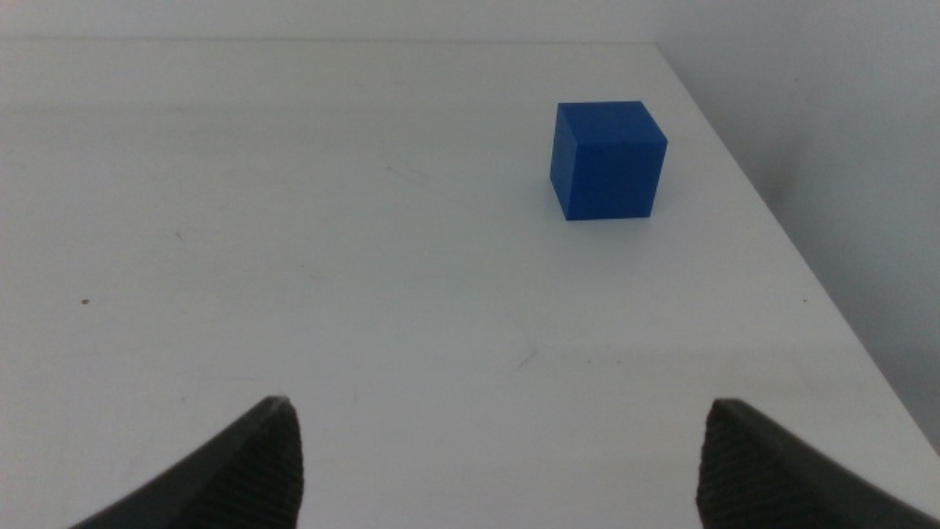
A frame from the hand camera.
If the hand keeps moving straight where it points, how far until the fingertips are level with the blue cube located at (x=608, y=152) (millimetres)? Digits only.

256

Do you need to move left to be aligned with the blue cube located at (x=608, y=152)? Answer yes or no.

no

